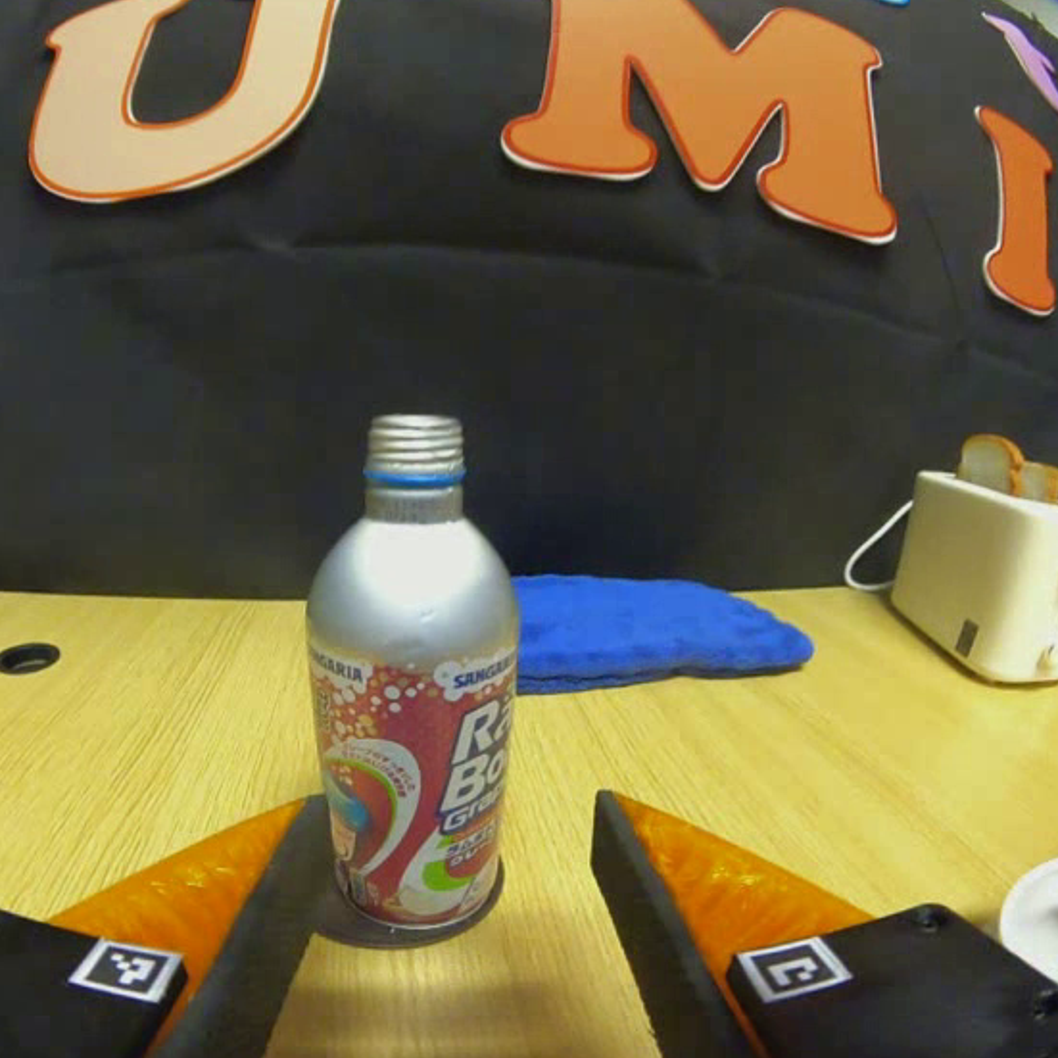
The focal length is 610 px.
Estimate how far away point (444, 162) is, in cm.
36.0
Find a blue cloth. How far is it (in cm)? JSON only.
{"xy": [607, 628], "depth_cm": 39.5}
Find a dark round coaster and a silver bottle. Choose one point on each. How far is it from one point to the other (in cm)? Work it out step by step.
Dark round coaster: at (342, 920), depth ≈ 18.1 cm
Silver bottle: at (411, 609), depth ≈ 13.8 cm
Offset in the image plane ≈ 13.8 cm
Depth offset = 18.1 - 13.8 = 4.3 cm
Total distance = √(offset in the image plane² + depth offset²) = √(13.8² + 4.3²) = 14.5 cm
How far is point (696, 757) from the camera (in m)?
0.29
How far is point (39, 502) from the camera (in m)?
0.46
